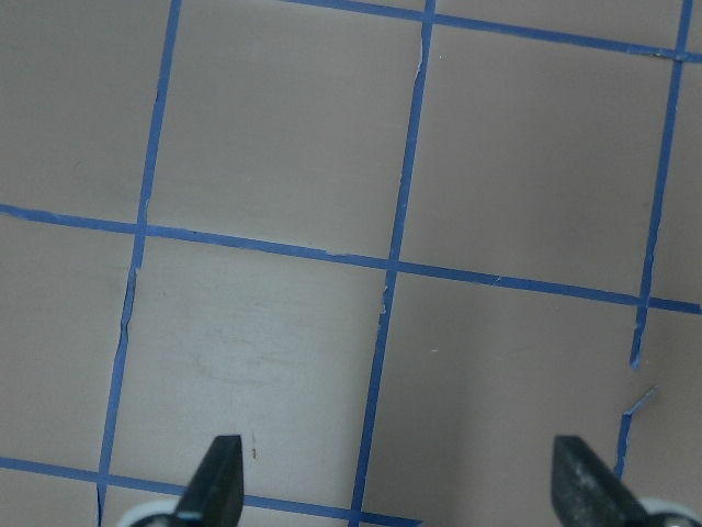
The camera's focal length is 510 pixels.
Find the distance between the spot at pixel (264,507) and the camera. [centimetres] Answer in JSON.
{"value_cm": 47.9}
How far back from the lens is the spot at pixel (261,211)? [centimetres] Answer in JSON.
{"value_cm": 48.3}
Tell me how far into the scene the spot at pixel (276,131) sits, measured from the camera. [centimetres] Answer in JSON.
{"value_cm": 48.3}
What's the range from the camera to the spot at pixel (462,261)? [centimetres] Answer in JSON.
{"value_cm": 48.3}
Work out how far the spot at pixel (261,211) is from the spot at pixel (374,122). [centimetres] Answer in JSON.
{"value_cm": 13.7}
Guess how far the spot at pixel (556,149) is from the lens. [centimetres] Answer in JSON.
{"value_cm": 48.5}
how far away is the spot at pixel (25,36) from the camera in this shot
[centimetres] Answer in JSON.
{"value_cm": 48.3}
